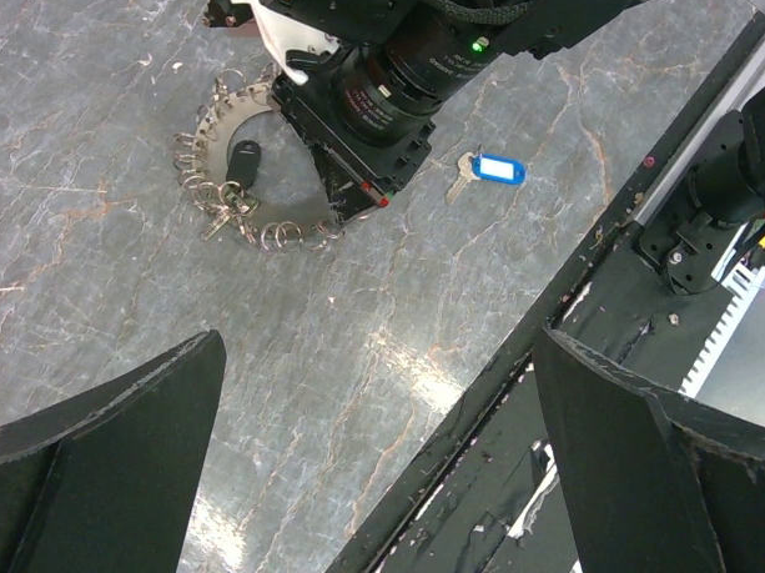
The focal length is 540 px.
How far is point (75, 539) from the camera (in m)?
0.077
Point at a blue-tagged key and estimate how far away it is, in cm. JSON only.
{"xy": [496, 167], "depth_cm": 47.0}
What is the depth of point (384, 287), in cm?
42.7
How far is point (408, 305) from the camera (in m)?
0.427
